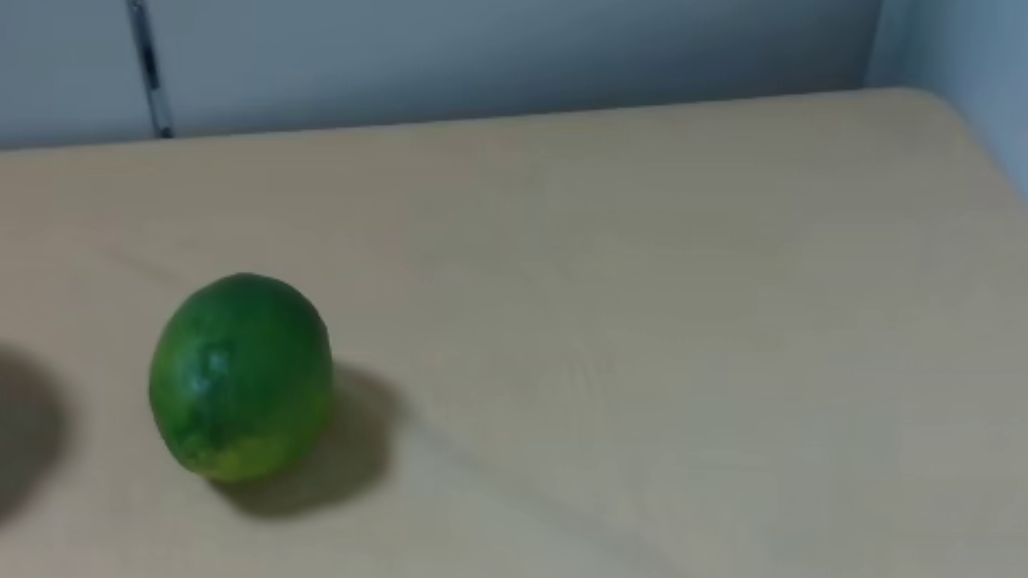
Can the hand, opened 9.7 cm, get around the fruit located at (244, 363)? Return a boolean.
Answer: True
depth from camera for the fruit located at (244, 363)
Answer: 46.7 cm
